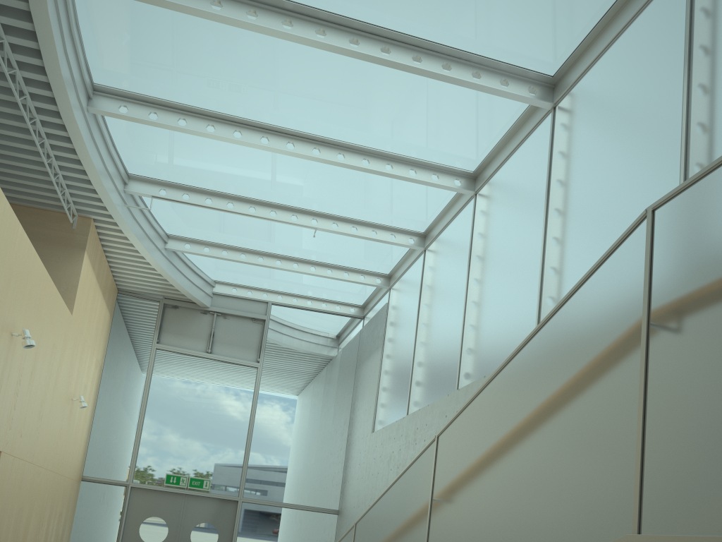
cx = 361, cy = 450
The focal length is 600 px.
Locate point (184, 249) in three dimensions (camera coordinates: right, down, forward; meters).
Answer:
(-2.90, -3.30, 9.85)

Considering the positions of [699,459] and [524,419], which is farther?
[524,419]

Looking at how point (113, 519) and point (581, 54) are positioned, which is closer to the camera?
point (581, 54)

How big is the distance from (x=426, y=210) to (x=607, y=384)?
724 centimetres

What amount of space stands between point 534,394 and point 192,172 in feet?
23.3

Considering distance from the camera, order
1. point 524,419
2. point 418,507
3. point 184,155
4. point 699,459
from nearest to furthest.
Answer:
point 699,459
point 524,419
point 418,507
point 184,155

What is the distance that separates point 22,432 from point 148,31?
4267 millimetres

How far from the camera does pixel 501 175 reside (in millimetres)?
6847

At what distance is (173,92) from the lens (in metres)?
6.34

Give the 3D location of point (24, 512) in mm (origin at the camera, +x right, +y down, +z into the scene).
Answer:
(-4095, 748, 7286)

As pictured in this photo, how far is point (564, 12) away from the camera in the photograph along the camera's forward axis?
16.6 ft

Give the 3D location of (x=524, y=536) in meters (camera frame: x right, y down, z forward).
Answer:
(0.62, 0.32, 2.25)

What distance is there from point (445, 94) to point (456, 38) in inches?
28.6

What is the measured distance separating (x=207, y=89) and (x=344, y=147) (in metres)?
1.64

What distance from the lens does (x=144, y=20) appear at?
17.8 ft

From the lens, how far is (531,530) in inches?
87.1

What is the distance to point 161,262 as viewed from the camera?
9.71 meters

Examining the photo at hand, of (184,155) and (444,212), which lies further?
(444,212)

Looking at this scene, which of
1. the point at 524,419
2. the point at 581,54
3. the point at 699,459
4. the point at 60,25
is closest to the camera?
the point at 699,459

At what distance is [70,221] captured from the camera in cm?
800

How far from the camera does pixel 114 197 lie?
304 inches

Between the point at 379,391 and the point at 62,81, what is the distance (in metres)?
6.24

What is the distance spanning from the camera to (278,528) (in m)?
11.4
